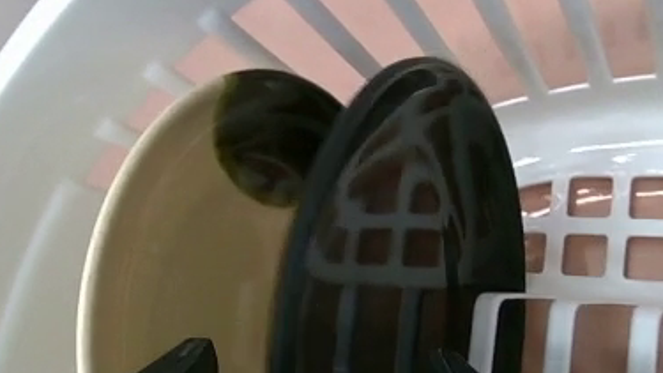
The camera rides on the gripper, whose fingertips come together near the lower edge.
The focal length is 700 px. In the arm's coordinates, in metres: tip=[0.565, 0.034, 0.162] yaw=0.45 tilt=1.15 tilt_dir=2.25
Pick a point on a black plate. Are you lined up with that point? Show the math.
Black plate: at (389, 331)
Spot straight below the gripper: (316, 359)
Offset right in the image ≈ 0.007 m
Offset up in the image ≈ 0.009 m
Image right, in the arm's axes = (cos(yaw), sin(yaw)) = (cos(0.45), sin(0.45)) = (0.900, 0.435)
Image up, in the arm's axes = (-sin(yaw), cos(yaw)) = (-0.435, 0.900)
Move = offset right × image right + offset up × image up = 0.007 × (0.900, 0.435) + 0.009 × (-0.435, 0.900) = (0.002, 0.011) m
New position = tip + move = (0.565, 0.034) + (0.002, 0.011) = (0.567, 0.045) m
Distance to move = √(0.002² + 0.011²) = 0.011 m
Lined up (within 0.02 m)? 0.011 < 0.02, so yes
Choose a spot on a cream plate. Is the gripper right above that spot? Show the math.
Cream plate: at (177, 278)
Spot straight below the gripper: (316, 359)
Offset right in the image ≈ -0.049 m
Offset up in the image ≈ 0.025 m
Image right, in the arm's axes = (cos(yaw), sin(yaw)) = (cos(0.45), sin(0.45)) = (0.900, 0.435)
Image up, in the arm's axes = (-sin(yaw), cos(yaw)) = (-0.435, 0.900)
Move = offset right × image right + offset up × image up = -0.049 × (0.900, 0.435) + 0.025 × (-0.435, 0.900) = (-0.055, 0.001) m
New position = tip + move = (0.565, 0.034) + (-0.055, 0.001) = (0.510, 0.035) m
Distance to move = √((-0.055)² + 0.001²) = 0.055 m
Lined up (within 0.02 m)? 0.055 ≥ 0.02, so no
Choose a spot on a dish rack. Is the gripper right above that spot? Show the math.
Dish rack: at (11, 170)
Spot straight below the gripper: (316, 359)
Offset right in the image ≈ -0.088 m
Offset up in the image ≈ 0.052 m
Image right, in the arm's axes = (cos(yaw), sin(yaw)) = (cos(0.45), sin(0.45)) = (0.900, 0.435)
Image up, in the arm's axes = (-sin(yaw), cos(yaw)) = (-0.435, 0.900)
Move = offset right × image right + offset up × image up = -0.088 × (0.900, 0.435) + 0.052 × (-0.435, 0.900) = (-0.102, 0.009) m
New position = tip + move = (0.565, 0.034) + (-0.102, 0.009) = (0.463, 0.043) m
Distance to move = √((-0.102)² + 0.009²) = 0.102 m
Lined up (within 0.02 m)? 0.102 ≥ 0.02, so no
